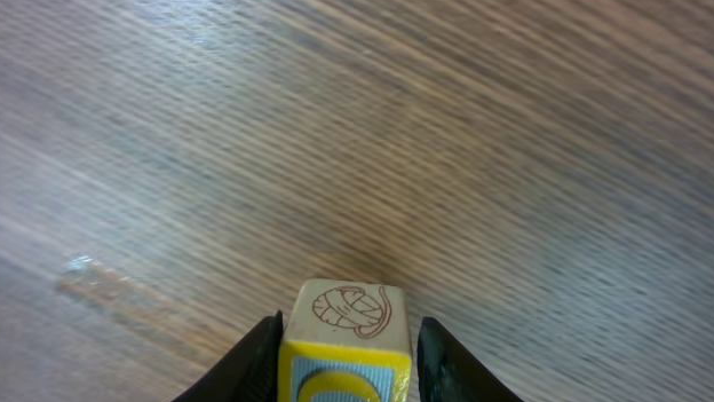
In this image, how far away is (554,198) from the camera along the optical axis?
3.85 inches

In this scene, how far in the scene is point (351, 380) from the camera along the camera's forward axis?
0.254 feet

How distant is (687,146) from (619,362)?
63 millimetres

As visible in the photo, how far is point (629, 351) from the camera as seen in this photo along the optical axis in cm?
10.7

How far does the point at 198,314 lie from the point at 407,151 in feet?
0.268

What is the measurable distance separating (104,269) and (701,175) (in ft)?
0.554

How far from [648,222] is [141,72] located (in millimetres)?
140

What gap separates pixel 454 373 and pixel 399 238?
0.044 metres

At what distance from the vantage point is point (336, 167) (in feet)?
0.328

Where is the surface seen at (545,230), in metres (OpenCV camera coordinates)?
(0.050, 0.008, 0.100)

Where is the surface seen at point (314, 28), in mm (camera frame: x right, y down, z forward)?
(-11, -43, 91)

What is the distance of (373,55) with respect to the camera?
9.2cm

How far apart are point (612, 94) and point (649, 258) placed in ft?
0.149

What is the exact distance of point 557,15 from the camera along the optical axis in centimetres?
8.7

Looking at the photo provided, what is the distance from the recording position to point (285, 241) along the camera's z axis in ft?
0.350

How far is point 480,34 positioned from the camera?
0.089 m

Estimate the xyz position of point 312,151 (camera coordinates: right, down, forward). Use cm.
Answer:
(-1.2, -1.3, 9.9)

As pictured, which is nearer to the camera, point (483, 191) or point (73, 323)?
point (483, 191)

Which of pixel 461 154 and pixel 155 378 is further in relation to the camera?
pixel 155 378

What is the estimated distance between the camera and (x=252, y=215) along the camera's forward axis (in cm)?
10.6

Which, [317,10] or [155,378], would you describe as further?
[155,378]
